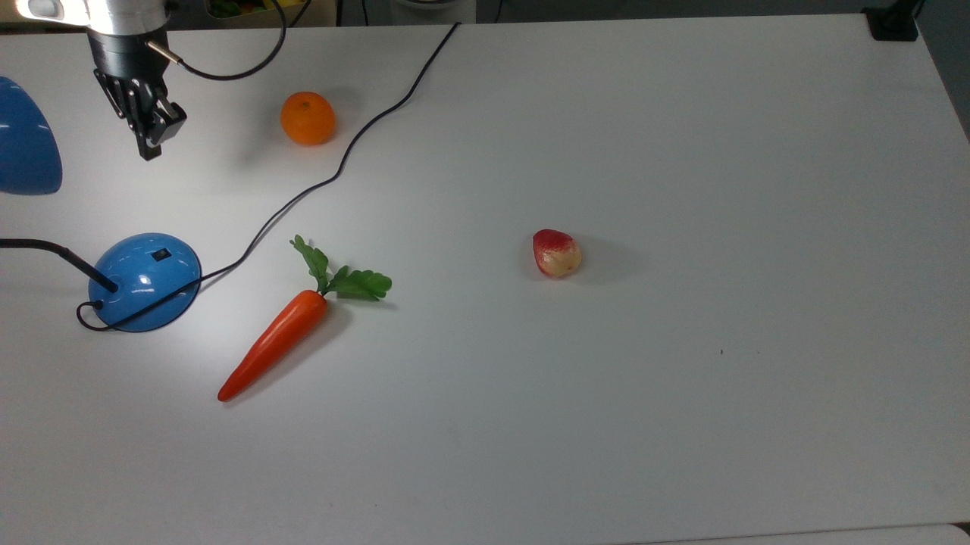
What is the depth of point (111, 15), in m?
0.639
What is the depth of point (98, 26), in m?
0.648
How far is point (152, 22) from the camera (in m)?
0.666
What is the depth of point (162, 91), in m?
0.731
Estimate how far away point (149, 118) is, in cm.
76.3
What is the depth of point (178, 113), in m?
0.741
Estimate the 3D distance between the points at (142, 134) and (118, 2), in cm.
17.8
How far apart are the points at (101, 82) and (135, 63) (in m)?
0.107
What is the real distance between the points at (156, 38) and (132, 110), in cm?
10.1
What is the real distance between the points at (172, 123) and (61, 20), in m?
0.136
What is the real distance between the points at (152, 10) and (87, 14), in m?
0.056
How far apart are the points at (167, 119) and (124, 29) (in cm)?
10.3
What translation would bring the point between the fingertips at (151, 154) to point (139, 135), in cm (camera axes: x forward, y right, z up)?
-2.9, 0.0, 1.7
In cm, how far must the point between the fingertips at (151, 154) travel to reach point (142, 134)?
4.6
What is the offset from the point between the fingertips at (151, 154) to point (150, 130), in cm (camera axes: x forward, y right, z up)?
-5.8, 2.8, 1.7
